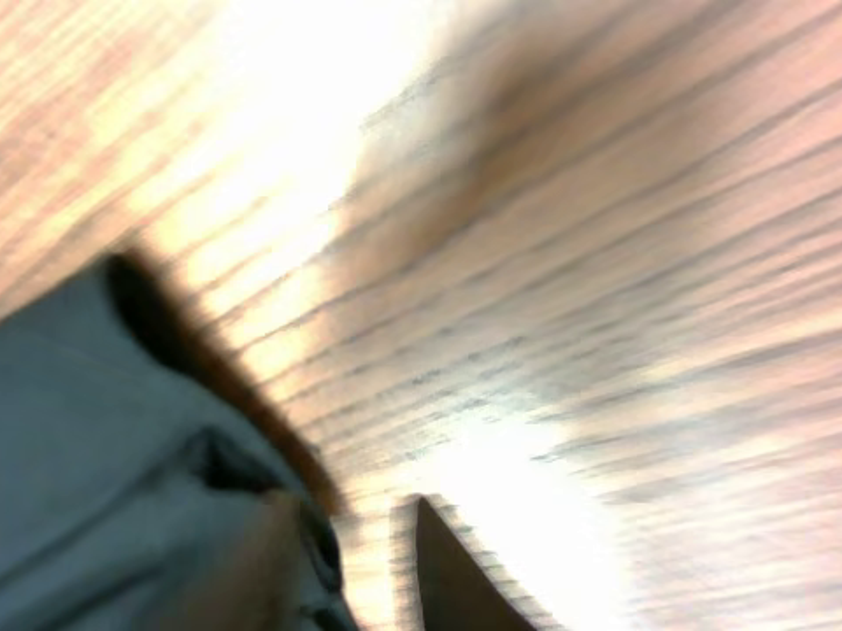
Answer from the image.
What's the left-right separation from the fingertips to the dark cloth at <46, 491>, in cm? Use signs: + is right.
-9.5
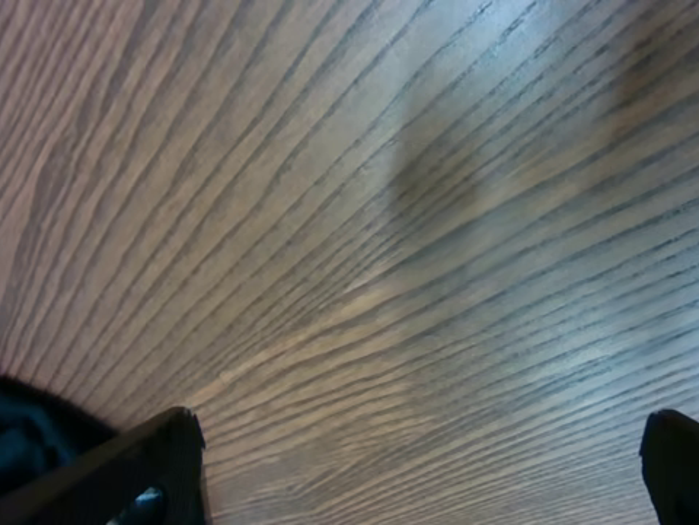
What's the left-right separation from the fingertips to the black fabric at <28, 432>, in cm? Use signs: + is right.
-25.9
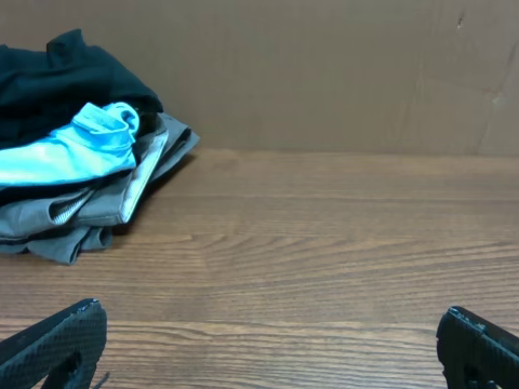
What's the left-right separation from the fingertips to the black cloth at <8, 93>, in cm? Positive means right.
-25.0
